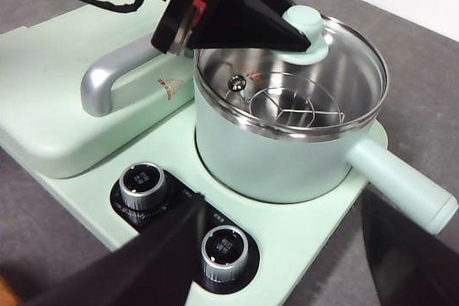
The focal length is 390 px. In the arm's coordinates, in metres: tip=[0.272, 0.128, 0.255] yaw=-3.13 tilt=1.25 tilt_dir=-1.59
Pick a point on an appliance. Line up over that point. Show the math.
Appliance: at (49, 138)
Going straight down, the gripper lands: below the image
Error right in the image ≈ -0.169 m
Error up in the image ≈ 0.143 m
Image right, in the arm's axes = (cos(yaw), sin(yaw)) = (cos(-3.13), sin(-3.13)) = (-1.000, -0.012)
Image up, in the arm's axes = (-sin(yaw), cos(yaw)) = (0.012, -1.000)
Move = error right × image right + error up × image up = -0.169 × (-1.000, -0.012) + 0.143 × (0.012, -1.000) = (0.171, -0.141) m
Target = tip + move = (0.272, 0.128) + (0.171, -0.141) = (0.443, -0.013) m
Length of the move = √(0.171² + (-0.141)²) = 0.222 m
Lined up to begin with (within 0.02 m)? 0.222 ≥ 0.02, so no
